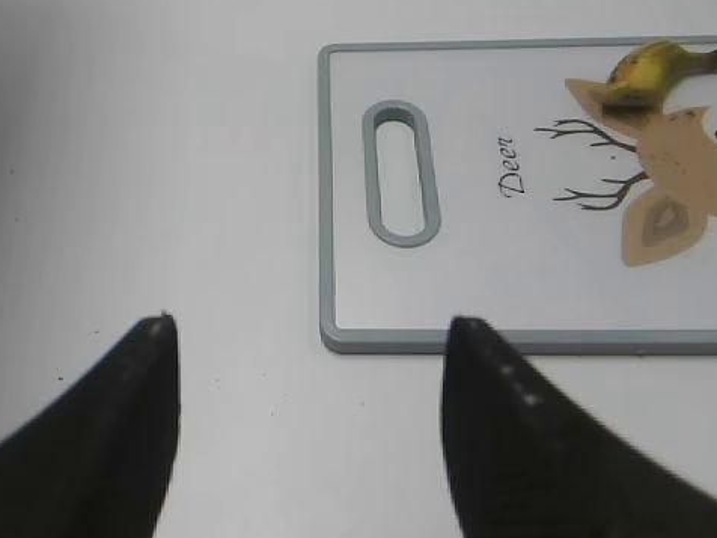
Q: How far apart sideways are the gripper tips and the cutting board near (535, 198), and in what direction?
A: 132 millimetres right.
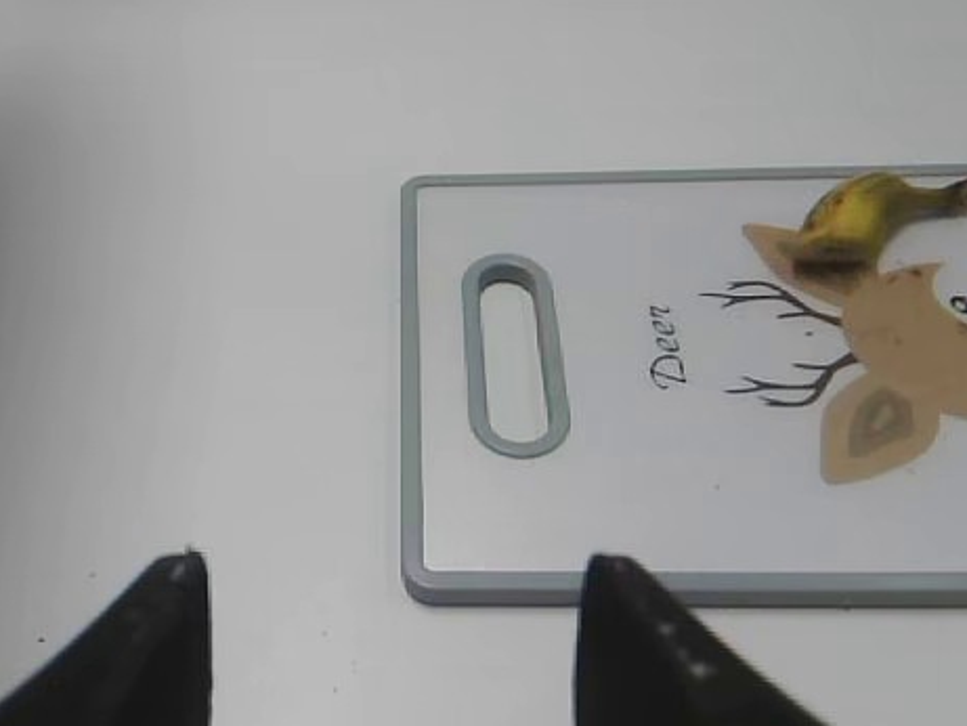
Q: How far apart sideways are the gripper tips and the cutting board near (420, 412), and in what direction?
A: 15 millimetres right.
